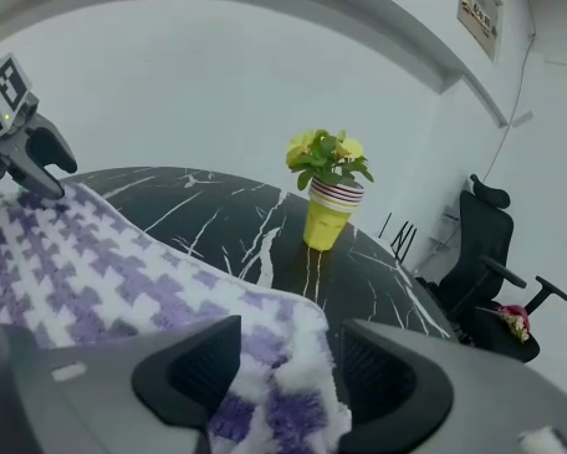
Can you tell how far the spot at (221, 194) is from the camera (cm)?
approx. 37.5 cm
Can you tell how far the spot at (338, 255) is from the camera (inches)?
approx. 11.0 in
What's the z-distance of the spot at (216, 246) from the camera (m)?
approx. 0.233 m
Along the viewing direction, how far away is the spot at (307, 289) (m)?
approx. 0.206 m
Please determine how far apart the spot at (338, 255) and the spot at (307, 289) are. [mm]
approx. 97 mm
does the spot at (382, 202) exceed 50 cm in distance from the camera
yep
